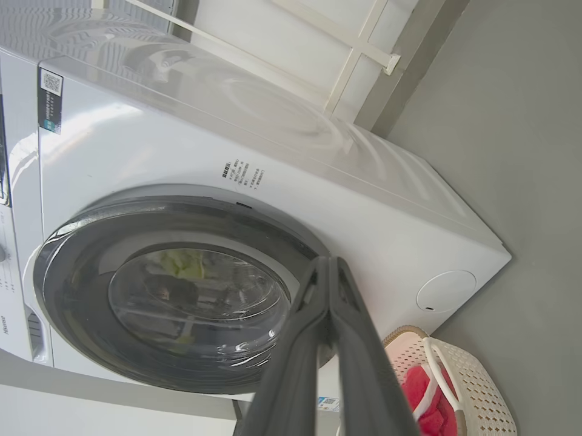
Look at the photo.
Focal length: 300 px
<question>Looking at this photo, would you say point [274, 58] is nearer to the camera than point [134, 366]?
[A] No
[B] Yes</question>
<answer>[A] No</answer>
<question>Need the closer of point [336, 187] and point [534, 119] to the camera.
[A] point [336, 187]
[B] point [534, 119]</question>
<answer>[A] point [336, 187]</answer>
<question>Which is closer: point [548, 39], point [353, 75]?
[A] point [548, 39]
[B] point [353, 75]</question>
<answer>[A] point [548, 39]</answer>
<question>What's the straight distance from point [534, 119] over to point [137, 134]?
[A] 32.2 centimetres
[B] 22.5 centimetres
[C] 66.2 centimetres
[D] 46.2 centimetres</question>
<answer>[C] 66.2 centimetres</answer>
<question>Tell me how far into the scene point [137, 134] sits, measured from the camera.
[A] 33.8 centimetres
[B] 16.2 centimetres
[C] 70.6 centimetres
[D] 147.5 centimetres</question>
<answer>[A] 33.8 centimetres</answer>
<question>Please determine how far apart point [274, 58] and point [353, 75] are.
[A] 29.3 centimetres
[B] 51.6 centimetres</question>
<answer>[A] 29.3 centimetres</answer>
